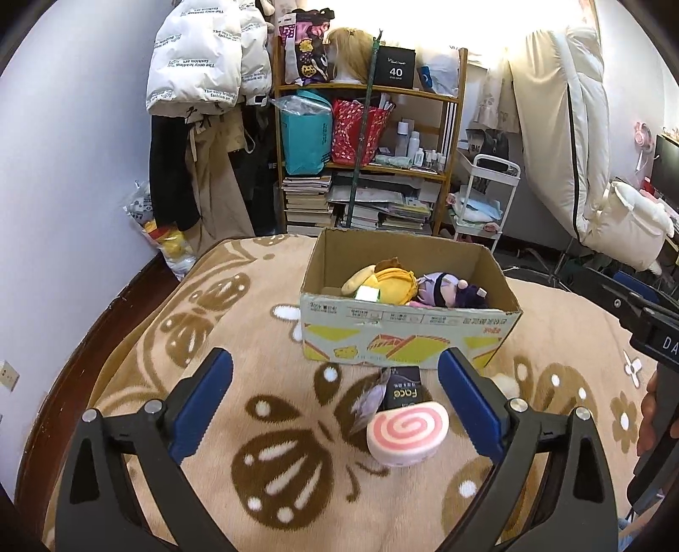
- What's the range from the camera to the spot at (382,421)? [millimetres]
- 222 mm
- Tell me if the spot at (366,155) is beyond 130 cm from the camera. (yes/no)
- no
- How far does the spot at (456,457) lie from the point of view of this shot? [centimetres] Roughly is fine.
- 22 cm
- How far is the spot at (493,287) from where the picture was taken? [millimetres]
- 307 mm
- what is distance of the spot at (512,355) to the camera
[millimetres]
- 319 mm
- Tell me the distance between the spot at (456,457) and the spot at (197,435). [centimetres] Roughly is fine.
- 28 cm
